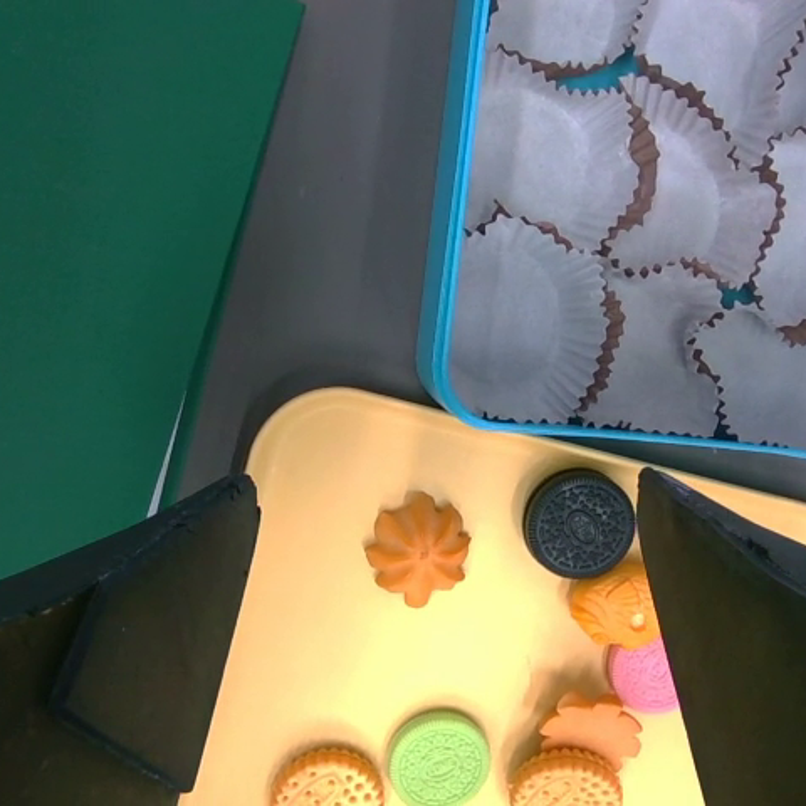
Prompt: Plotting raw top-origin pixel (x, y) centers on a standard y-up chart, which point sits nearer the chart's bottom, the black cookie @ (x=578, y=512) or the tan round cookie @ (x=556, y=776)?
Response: the black cookie

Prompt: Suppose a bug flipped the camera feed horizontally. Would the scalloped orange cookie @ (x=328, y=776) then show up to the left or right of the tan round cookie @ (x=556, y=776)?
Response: right

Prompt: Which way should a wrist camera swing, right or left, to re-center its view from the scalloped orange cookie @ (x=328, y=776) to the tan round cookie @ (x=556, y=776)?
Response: right

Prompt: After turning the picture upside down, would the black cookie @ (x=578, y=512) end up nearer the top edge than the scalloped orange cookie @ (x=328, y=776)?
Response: no

